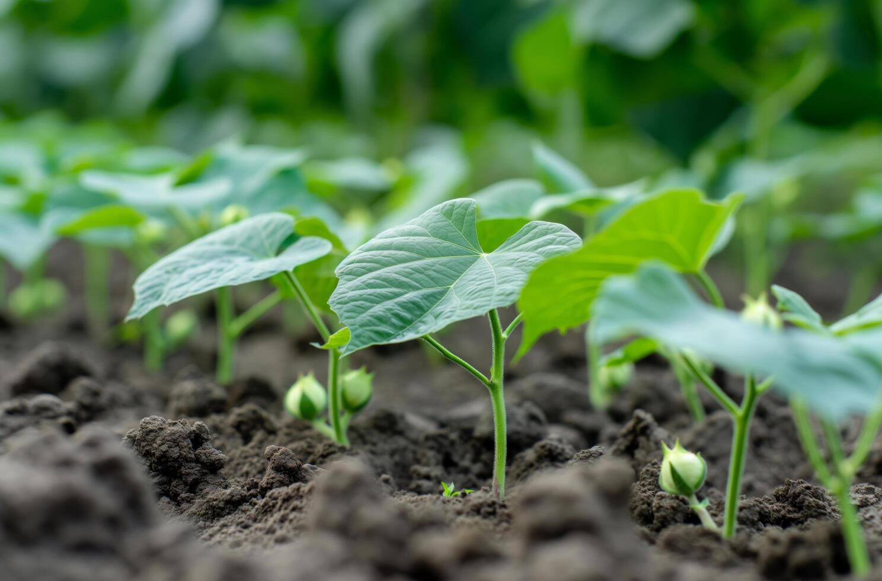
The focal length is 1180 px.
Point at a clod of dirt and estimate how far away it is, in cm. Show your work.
Position in the image: (177, 457)
Edges: (138, 426), (223, 488)
Apparent size = sqrt((223 - 138)**2 + (488 - 426)**2) = 105 px
True size ~ 3.0 cm
Depth = focal length * true size / apparent size = 1180 * 3.0 / 105 = 33.7 cm
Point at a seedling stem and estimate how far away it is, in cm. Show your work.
Position in the image: (493, 390)
Edges: (488, 314), (504, 499)
Apparent size = sqrt((504 - 488)**2 + (499 - 314)**2) = 186 px
True size ~ 5.0 cm
Depth = focal length * true size / apparent size = 1180 * 5.0 / 186 = 31.7 cm
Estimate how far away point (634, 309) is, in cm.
24.6
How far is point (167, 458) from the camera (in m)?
0.339
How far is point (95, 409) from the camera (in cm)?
42.3
